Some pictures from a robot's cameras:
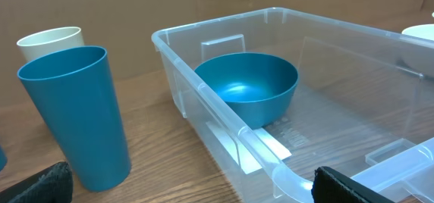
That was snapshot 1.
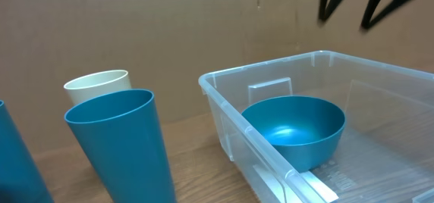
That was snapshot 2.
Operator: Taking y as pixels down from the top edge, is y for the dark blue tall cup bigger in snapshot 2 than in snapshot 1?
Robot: yes
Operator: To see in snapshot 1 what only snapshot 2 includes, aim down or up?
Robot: up
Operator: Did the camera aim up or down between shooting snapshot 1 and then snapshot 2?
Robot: up
